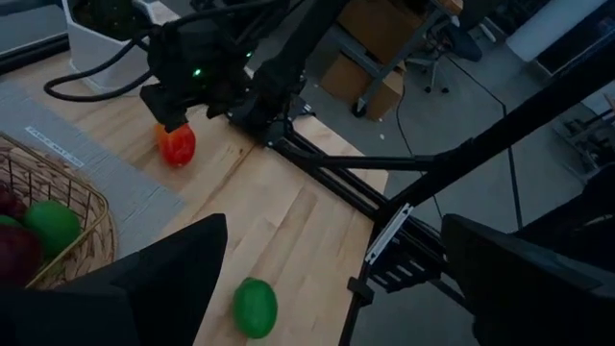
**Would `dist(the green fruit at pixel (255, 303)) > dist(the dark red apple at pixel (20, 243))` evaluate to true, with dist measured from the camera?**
Yes

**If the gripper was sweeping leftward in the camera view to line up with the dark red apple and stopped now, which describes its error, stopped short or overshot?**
Stopped short

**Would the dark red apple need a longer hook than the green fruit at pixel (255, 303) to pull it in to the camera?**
No

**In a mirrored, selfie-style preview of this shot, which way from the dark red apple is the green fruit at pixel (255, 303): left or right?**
Left

